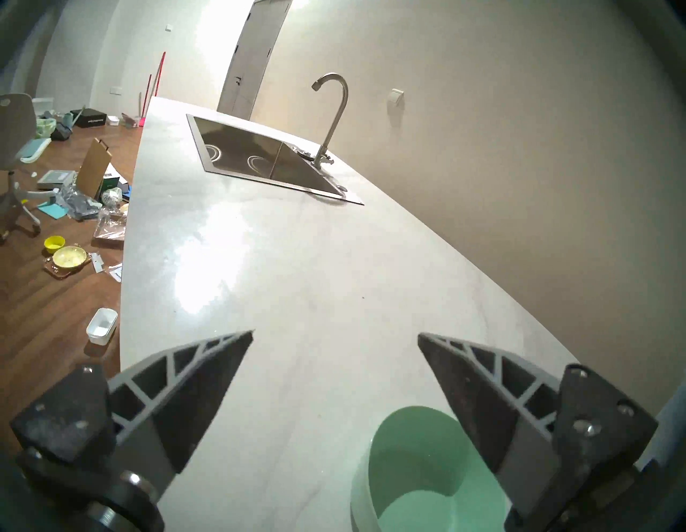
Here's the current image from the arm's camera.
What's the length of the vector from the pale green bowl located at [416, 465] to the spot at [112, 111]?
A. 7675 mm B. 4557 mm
B.
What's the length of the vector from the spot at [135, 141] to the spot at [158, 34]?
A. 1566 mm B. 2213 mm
A.
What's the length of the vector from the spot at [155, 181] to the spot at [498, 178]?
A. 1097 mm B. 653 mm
A.
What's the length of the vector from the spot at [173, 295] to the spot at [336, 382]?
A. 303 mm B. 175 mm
B.
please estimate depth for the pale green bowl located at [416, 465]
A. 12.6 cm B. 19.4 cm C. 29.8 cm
B.
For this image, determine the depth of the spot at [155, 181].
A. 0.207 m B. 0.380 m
B.
